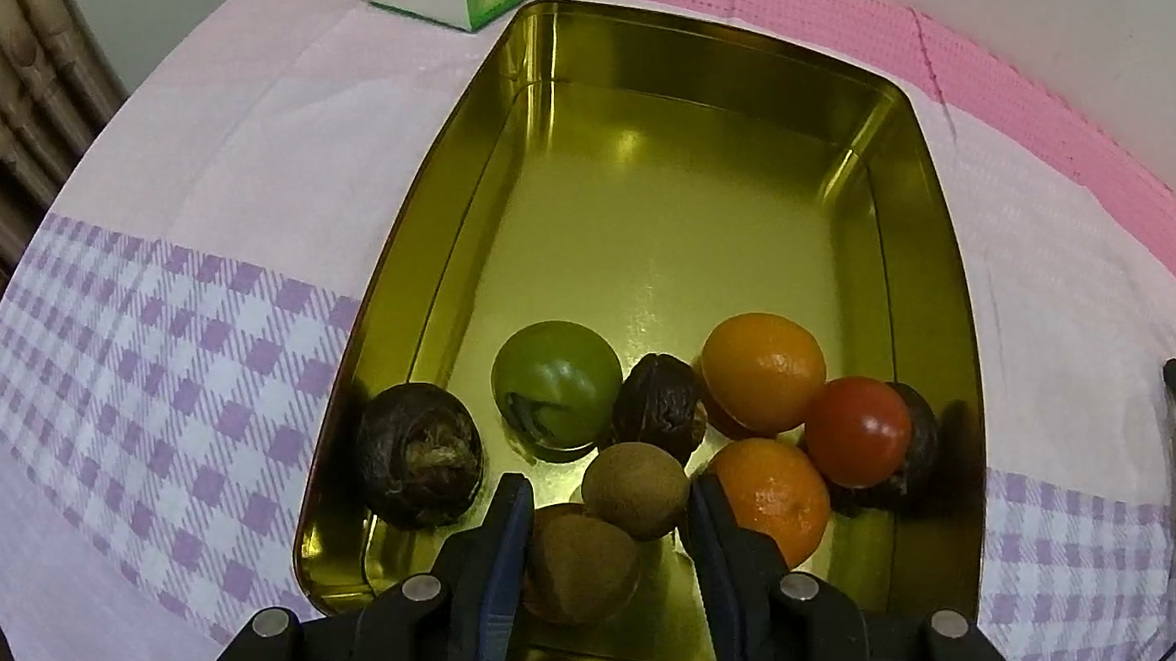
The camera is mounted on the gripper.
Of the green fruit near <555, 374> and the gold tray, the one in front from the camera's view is the green fruit.
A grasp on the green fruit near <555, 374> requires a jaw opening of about 3.5 cm.
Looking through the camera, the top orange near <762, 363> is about 14.6 cm away.
